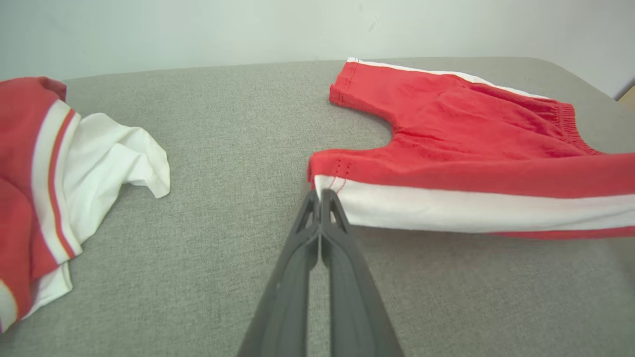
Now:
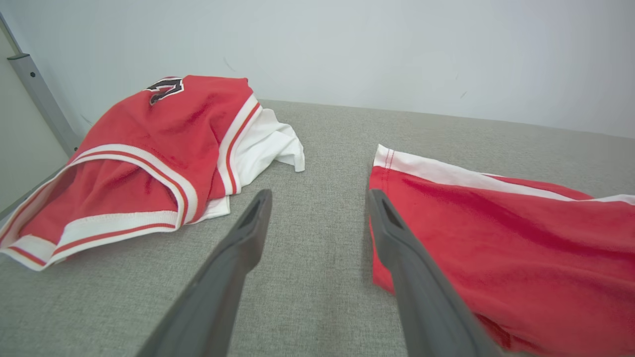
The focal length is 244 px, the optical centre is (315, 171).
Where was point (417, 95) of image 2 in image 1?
[321, 34]
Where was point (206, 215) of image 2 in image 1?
[38, 302]
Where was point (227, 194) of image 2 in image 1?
[62, 262]
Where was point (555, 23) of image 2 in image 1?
out of view
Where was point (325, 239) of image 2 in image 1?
[205, 290]
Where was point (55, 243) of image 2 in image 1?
out of view
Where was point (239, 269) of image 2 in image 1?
on the gripper
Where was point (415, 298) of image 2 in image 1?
on the gripper
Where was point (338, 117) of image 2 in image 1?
[219, 90]
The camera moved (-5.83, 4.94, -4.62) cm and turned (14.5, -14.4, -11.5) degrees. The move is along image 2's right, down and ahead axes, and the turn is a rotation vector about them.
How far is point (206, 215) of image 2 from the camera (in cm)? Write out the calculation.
Same point in image 1: (38, 302)
Lens distortion: too large to triangulate
Estimated depth ≈ 20.0 cm
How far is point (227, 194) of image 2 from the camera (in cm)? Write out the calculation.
Same point in image 1: (62, 262)
Lens distortion: too large to triangulate
Estimated depth ≈ 21.7 cm
